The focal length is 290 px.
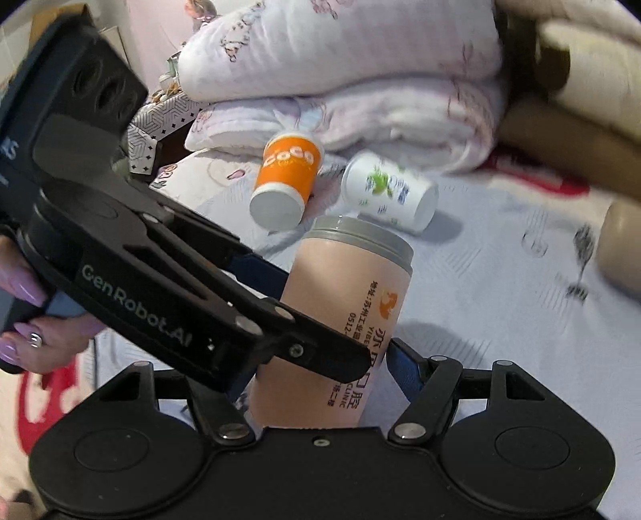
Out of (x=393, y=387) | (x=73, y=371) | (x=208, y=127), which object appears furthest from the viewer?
(x=208, y=127)

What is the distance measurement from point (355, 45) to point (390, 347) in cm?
38.3

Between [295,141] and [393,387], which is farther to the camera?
[295,141]

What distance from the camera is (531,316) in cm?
18.8

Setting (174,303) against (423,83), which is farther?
(423,83)

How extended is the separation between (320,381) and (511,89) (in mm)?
640

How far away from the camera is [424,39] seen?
263mm

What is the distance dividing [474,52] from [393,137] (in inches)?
6.91

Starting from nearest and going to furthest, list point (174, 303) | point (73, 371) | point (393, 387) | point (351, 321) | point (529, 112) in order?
point (174, 303)
point (351, 321)
point (393, 387)
point (73, 371)
point (529, 112)

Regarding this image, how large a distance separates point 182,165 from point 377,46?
55.4cm

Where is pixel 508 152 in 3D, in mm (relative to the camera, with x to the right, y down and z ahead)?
(319, -214, 402)

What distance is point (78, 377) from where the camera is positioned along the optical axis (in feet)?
0.788

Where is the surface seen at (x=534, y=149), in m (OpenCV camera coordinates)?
(0.321, -0.193, 0.333)

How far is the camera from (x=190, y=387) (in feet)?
0.254

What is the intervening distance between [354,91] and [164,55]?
1.924m

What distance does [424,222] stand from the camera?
269 millimetres

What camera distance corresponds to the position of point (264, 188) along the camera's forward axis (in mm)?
301

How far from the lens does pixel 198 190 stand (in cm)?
52.7

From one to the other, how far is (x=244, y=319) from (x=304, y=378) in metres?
0.053

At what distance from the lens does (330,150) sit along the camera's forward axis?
44.8 cm

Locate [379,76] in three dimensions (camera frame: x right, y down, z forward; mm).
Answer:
(85, -290, 353)

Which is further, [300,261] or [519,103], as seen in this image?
[519,103]

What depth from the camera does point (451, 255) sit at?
0.828ft
